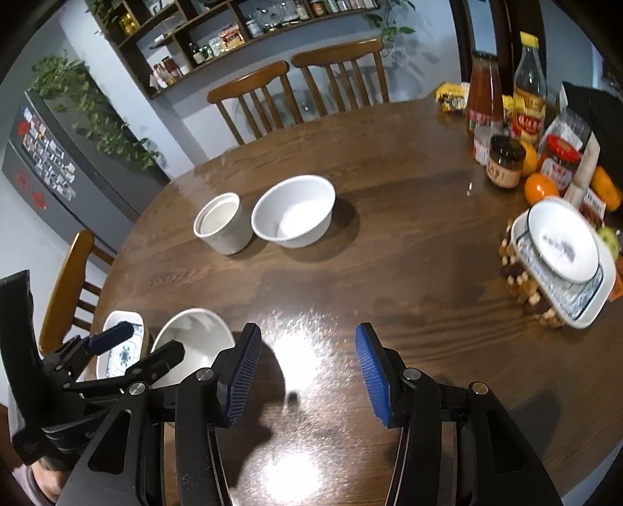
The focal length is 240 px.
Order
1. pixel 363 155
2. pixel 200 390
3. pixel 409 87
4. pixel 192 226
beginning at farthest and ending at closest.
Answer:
pixel 409 87 > pixel 192 226 > pixel 363 155 > pixel 200 390

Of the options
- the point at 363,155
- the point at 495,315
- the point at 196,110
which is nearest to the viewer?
the point at 495,315

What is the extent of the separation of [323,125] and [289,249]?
1.203ft

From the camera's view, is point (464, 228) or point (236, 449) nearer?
point (236, 449)

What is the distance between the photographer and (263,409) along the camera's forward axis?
0.740 feet

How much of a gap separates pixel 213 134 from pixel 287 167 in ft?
3.970

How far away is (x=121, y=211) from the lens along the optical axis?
3.309 feet

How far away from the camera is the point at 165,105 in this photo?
1005 millimetres

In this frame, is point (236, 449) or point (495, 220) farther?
point (495, 220)

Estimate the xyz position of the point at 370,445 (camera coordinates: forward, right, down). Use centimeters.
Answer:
(17.5, 5.7, 16.7)

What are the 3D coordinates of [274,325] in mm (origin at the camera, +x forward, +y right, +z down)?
(277, -41, 69)

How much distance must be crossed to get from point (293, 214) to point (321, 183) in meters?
0.067

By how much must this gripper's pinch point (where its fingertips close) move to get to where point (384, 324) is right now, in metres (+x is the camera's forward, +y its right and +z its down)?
(0.106, 0.077, 0.023)

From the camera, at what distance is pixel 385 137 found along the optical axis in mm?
408

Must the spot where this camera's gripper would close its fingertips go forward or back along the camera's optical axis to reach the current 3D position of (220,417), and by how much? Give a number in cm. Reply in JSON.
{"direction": "back", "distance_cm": 6.5}

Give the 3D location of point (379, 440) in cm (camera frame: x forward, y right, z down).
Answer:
(17.5, 6.6, 16.1)

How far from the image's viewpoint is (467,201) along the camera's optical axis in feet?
0.904

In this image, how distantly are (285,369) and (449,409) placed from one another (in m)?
0.205

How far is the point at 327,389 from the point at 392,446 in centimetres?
9.0

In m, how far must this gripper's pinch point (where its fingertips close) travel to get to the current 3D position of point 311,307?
0.145

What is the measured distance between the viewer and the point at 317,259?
0.307 metres

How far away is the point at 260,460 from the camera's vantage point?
0.192 metres

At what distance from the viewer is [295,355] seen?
0.817 feet

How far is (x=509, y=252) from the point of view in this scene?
202 millimetres

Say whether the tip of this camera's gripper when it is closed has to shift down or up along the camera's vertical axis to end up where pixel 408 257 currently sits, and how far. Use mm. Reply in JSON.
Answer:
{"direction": "up", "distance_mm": 48}

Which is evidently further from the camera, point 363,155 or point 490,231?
point 363,155

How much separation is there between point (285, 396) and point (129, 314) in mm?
293
